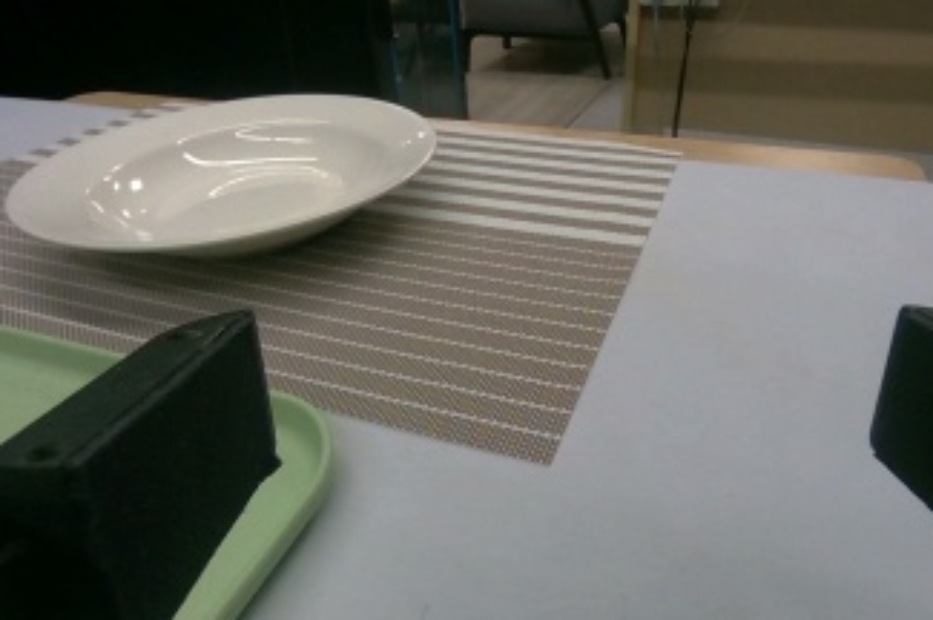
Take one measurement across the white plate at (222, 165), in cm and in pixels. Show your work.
Actual size: about 20.4 cm
Edges: (4, 210), (436, 148)
Size in the image = sqrt((436 - 4)^2 + (210 - 148)^2) = 436 px
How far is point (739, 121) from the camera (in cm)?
146.1
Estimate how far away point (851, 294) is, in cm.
27.4
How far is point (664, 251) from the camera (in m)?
0.31
